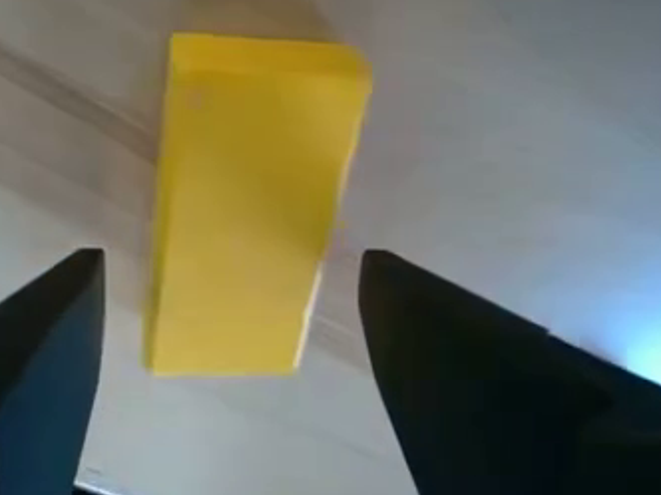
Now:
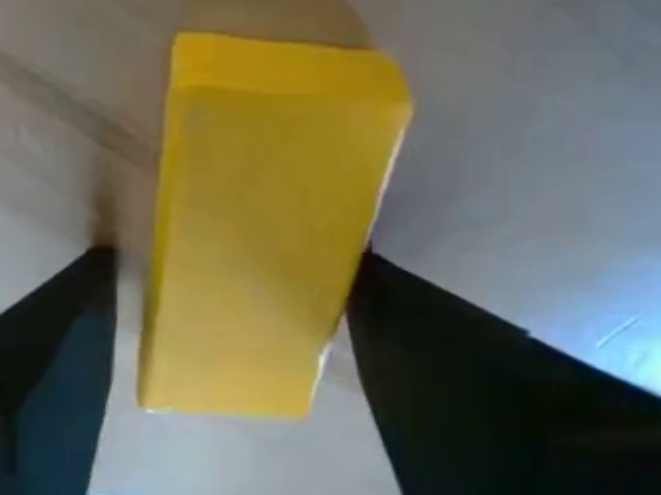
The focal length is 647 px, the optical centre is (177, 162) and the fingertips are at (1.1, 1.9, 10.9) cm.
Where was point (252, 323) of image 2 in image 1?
[245, 278]
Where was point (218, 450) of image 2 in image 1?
[206, 416]
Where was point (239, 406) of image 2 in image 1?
[233, 366]
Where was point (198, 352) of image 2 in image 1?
[197, 316]
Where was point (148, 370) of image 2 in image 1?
[155, 336]
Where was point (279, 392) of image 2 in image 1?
[270, 351]
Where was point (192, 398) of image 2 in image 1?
[192, 360]
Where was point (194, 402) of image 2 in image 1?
[193, 364]
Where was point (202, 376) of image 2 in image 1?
[201, 338]
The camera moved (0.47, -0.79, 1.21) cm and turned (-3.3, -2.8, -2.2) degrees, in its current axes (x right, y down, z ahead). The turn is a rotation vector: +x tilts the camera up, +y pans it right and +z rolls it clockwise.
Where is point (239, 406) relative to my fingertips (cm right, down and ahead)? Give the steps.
In image 1: (233, 366)
Lens distortion: small
With the camera's turn undone = (233, 366) rotated by (3.3, 2.8, 2.2) degrees = (257, 329)
Disparity in y = 329 - 406 = -77 px
Pixels from centre = 329 - 162 = 167 px
Depth = (focal length · move down - pixels from centre · move ahead) / disparity = (647 · (-0.79) - 167 · 1.21) / (-77) = (-511.13 - 202.07) / (-77) = -713.2 / (-77) = 9.3 cm
Right of the camera = (x - centre x) · depth / focal length = (239 - 177) · 9.3 / 647 = 0.9 cm
Down from the camera = (y - centre y) · depth / focal length = (406 - 162) · 9.3 / 647 = 3.5 cm
Offset = (right, down, depth) - fingertips = (0.9, 3.5, 9.3) - (1.1, 1.9, 10.9) = (-0.2, 1.6, -1.6) cm
Between the fingers? yes
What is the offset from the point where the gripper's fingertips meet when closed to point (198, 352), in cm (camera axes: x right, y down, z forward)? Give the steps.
In image 1: (197, 316)
Lens distortion: small
With the camera's turn undone = (197, 316) rotated by (3.3, 2.8, 2.2) degrees = (223, 279)
Disparity in y = 279 - 352 = -73 px
Pixels from centre = 279 - 162 = 117 px
Depth = (focal length · move down - pixels from centre · move ahead) / disparity = (647 · (-0.79) - 117 · 1.21) / (-73) = (-511.13 - 141.57) / (-73) = -652.7 / (-73) = 8.9 cm
Right of the camera = (x - centre x) · depth / focal length = (198 - 177) · 8.9 / 647 = 0.3 cm
Down from the camera = (y - centre y) · depth / focal length = (352 - 162) · 8.9 / 647 = 2.6 cm
Offset = (right, down, depth) - fingertips = (0.3, 2.6, 8.9) - (1.1, 1.9, 10.9) = (-0.8, 0.7, -2.0) cm
Between the fingers? yes
